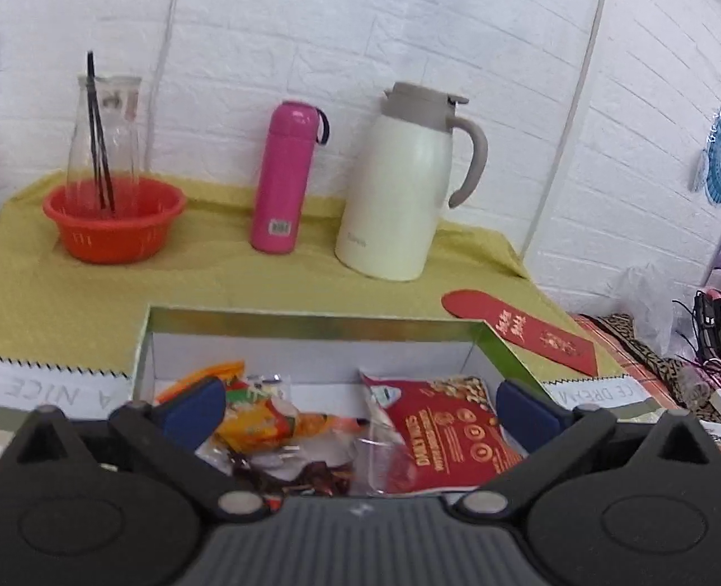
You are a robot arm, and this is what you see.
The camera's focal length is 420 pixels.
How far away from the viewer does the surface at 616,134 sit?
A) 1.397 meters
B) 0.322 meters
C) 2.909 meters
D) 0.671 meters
D
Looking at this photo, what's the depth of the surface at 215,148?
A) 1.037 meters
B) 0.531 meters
B
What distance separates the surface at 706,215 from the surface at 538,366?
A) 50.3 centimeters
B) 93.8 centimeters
B
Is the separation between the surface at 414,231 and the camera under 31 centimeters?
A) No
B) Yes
A
